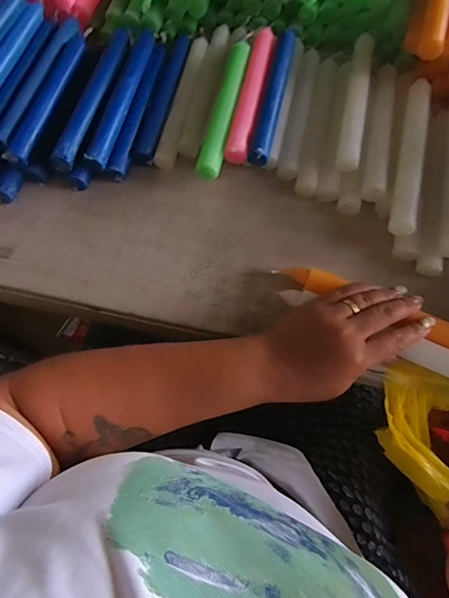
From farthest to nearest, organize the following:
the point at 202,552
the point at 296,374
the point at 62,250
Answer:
the point at 62,250
the point at 296,374
the point at 202,552

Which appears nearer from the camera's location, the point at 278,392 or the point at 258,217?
the point at 278,392

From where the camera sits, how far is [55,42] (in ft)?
1.54

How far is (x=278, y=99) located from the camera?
0.43 meters

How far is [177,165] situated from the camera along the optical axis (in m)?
0.43

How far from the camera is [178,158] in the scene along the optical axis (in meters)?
0.44

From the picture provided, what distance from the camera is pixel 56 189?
43.5 centimetres

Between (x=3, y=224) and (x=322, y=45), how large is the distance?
440mm

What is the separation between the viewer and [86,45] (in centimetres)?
48.6

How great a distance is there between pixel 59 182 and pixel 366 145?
0.33 meters

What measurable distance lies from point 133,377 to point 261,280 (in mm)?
148

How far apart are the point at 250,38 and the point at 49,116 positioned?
0.823 ft

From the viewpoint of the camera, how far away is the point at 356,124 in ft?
1.35

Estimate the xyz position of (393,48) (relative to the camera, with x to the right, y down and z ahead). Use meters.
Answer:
(0.202, -0.299, 0.481)

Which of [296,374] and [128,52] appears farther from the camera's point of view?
[128,52]

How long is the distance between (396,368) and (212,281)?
18.0cm

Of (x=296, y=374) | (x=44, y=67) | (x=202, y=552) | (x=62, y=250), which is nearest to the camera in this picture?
(x=202, y=552)

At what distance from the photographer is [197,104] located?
1.498 ft

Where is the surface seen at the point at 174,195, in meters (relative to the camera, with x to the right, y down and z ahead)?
(-0.052, -0.108, 0.421)

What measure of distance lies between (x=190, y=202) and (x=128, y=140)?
99mm

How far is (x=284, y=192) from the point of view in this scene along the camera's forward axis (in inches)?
16.44

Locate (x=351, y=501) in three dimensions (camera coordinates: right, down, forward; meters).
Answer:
(0.127, 0.203, 0.402)

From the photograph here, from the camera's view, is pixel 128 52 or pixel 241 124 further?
pixel 128 52
